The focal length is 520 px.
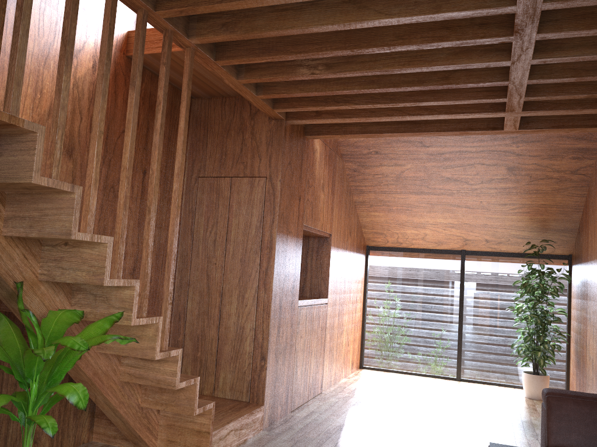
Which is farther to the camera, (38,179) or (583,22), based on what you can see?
(583,22)

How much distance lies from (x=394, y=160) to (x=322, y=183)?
94 centimetres

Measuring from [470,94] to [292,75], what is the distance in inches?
44.6

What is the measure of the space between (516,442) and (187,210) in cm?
306

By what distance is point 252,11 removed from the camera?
8.34 ft

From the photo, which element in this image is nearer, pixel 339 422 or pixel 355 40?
pixel 355 40

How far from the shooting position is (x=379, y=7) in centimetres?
233

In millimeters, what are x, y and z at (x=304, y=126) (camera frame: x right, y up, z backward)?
(-20, 838, -4330)

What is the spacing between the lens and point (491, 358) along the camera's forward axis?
606cm

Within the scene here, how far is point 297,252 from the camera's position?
427 cm

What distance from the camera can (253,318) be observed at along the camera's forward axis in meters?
3.83

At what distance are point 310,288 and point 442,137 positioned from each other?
6.40 feet

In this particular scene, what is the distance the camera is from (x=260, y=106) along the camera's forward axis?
3655 mm

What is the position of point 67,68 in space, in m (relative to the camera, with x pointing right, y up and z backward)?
(-0.90, 0.60, -1.95)

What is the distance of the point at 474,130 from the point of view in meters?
3.89

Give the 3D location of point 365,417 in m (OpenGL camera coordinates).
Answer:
(0.48, -1.57, -4.25)

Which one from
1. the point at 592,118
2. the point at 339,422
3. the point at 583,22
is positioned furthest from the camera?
the point at 339,422

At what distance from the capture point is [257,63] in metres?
3.14

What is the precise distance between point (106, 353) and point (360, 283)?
420 centimetres

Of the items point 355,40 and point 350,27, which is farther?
point 355,40

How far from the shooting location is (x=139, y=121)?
11.8 ft

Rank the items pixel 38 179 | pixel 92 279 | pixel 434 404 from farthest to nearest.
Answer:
1. pixel 434 404
2. pixel 92 279
3. pixel 38 179

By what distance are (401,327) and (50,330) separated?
4.95m
